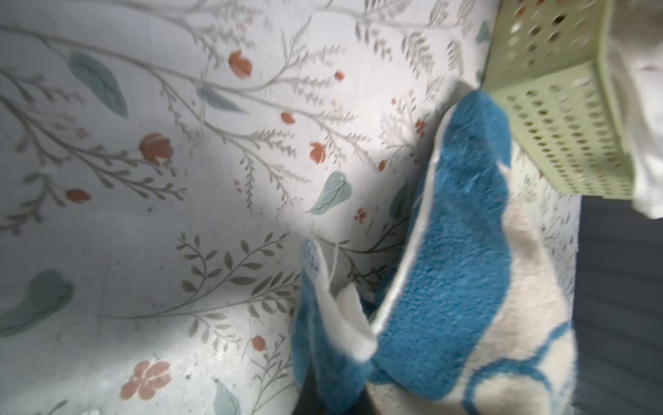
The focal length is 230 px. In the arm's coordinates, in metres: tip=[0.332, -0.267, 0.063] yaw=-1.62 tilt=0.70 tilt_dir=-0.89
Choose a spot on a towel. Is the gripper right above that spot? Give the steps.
Towel: at (466, 334)
Where the gripper would land: (285, 301)
Error right in the picture ≈ 0.076 m
Error up in the picture ≈ -0.012 m
Picture right, in the arm's axes = (cos(yaw), sin(yaw)) = (cos(-1.62), sin(-1.62)) = (-0.049, -0.999)
Picture up, in the arm's axes = (-sin(yaw), cos(yaw)) = (0.999, -0.049)
Move = error right × picture right + error up × picture up = 0.076 × (-0.049, -0.999) + (-0.012) × (0.999, -0.049) = (-0.016, -0.075) m
New position = tip + move = (0.332, -0.267) + (-0.016, -0.075) = (0.316, -0.342) m
Length of the move = √((-0.016)² + (-0.075)²) = 0.077 m
Lined up (within 0.02 m)? 0.077 ≥ 0.02, so no
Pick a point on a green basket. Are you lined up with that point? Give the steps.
Green basket: at (546, 80)
Where the gripper would land: (285, 301)
Error right in the picture ≈ 0.199 m
Error up in the picture ≈ 0.144 m
Picture right, in the arm's axes = (cos(yaw), sin(yaw)) = (cos(-1.62), sin(-1.62)) = (-0.049, -0.999)
Picture up, in the arm's axes = (-sin(yaw), cos(yaw)) = (0.999, -0.049)
Move = error right × picture right + error up × picture up = 0.199 × (-0.049, -0.999) + 0.144 × (0.999, -0.049) = (0.134, -0.206) m
New position = tip + move = (0.332, -0.267) + (0.134, -0.206) = (0.466, -0.473) m
Length of the move = √(0.134² + (-0.206)²) = 0.246 m
Lined up (within 0.02 m)? 0.246 ≥ 0.02, so no
